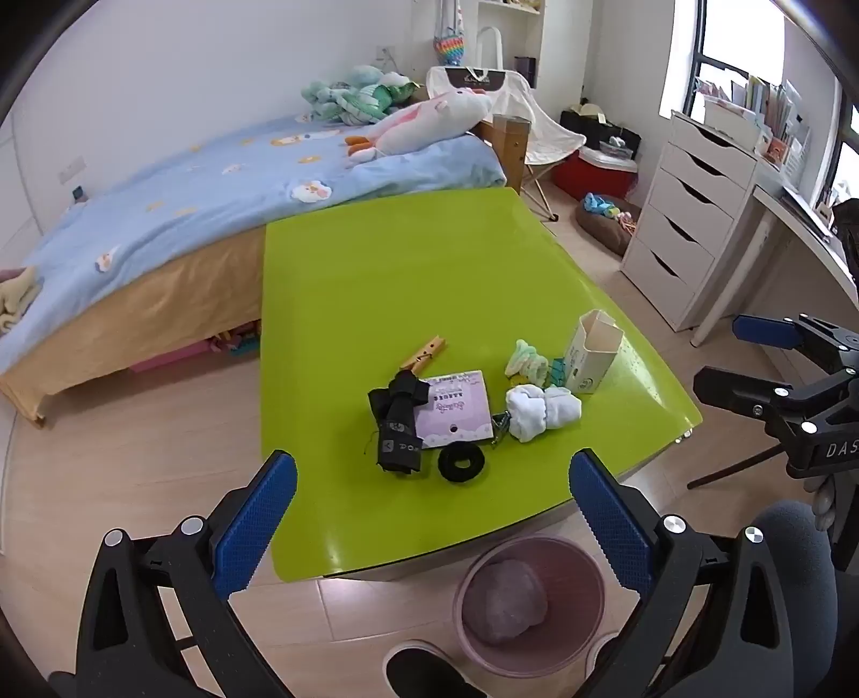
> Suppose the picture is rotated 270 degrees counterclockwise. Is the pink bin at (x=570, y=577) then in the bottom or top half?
bottom
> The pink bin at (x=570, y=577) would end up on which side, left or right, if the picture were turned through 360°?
right
